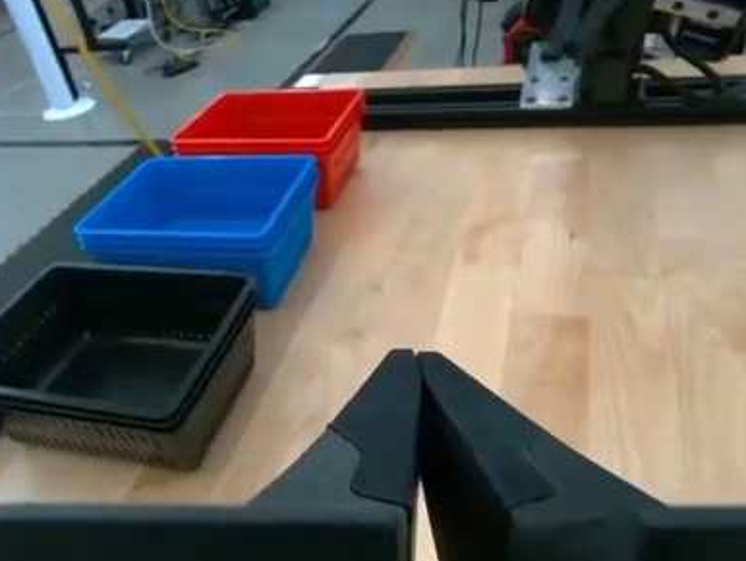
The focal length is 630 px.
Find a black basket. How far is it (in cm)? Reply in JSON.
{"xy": [107, 366], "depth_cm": 41.3}
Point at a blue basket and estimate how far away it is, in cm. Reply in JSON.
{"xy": [205, 213], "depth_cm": 53.5}
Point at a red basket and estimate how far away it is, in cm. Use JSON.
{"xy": [292, 120], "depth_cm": 62.1}
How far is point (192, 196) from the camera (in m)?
0.53
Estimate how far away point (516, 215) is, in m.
0.50
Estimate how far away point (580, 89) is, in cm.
61.5
